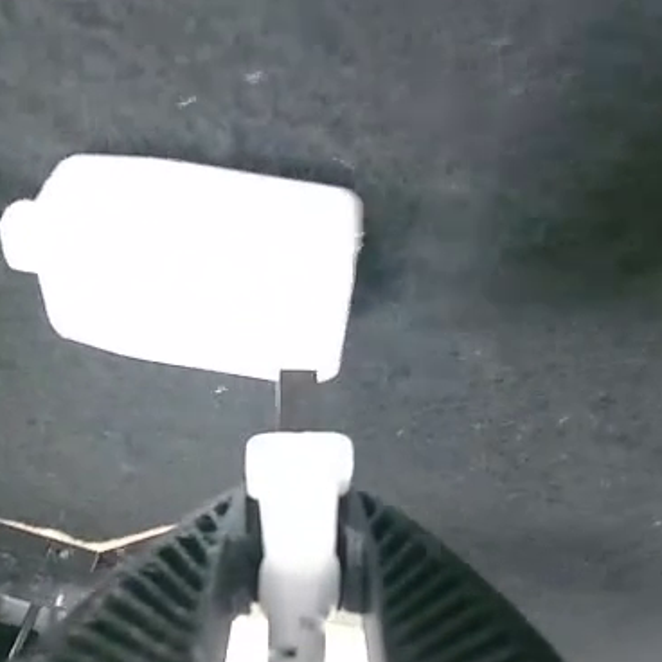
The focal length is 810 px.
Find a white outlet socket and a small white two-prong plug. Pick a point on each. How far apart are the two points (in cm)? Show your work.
White outlet socket: at (196, 265), depth ≈ 12.8 cm
Small white two-prong plug: at (297, 470), depth ≈ 12.0 cm
Offset in the image plane ≈ 3.5 cm
Depth offset = 12.8 − 12.0 = 0.8 cm
Straight-line distance = √(offset in the image plane² + depth offset²) = √(3.5² + 0.8²) = 3.6 cm
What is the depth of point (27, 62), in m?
0.122
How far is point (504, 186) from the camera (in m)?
0.129
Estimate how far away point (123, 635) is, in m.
0.097
